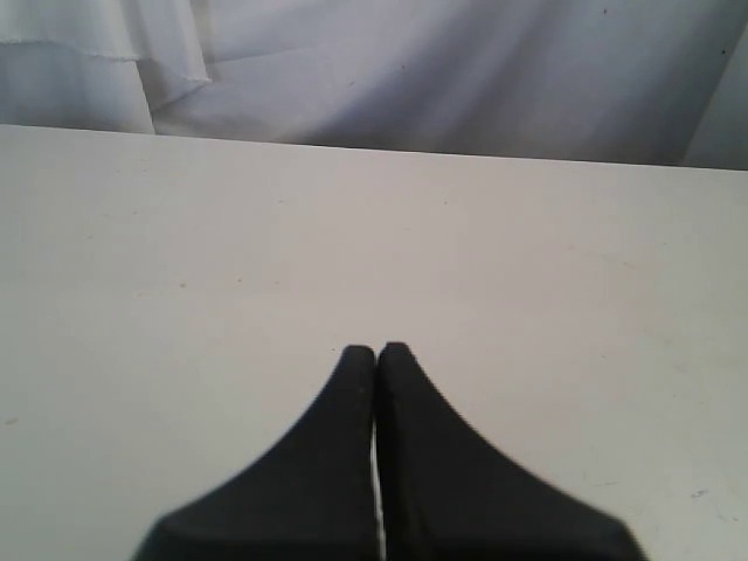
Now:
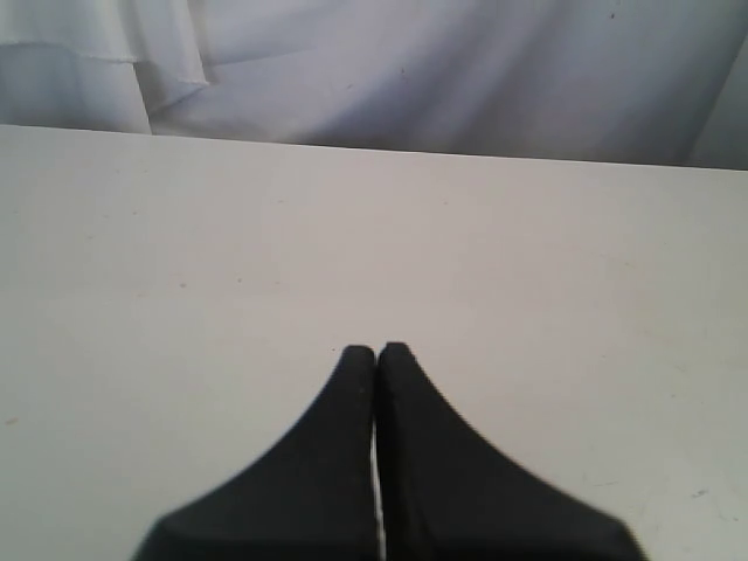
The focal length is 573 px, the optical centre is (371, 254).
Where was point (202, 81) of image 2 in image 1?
[204, 78]
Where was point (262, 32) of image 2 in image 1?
[264, 29]
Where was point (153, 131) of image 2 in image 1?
[156, 129]
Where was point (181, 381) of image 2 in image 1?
[182, 381]
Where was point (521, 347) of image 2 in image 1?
[522, 346]
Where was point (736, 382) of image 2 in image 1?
[737, 381]
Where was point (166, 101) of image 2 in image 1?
[169, 98]
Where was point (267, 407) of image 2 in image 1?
[267, 406]
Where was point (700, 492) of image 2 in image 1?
[699, 492]
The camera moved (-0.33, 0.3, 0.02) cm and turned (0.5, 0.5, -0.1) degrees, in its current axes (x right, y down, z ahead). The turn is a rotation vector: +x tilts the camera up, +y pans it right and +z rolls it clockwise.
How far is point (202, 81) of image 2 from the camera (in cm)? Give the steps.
In image 1: (204, 78)
Lens distortion: small
With the camera's turn undone = (204, 78) rotated by (-0.5, -0.5, 0.1) degrees = (199, 83)
Shift in x = 199 - 202 = -3 px, too small to triangulate
Depth ≈ 79.3 cm
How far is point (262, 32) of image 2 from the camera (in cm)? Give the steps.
In image 1: (264, 29)
Lens distortion: small
With the camera's turn undone = (264, 29) rotated by (-0.5, -0.5, 0.1) degrees = (260, 34)
Shift in x = 260 - 262 = -2 px, too small to triangulate
Depth ≈ 76.4 cm
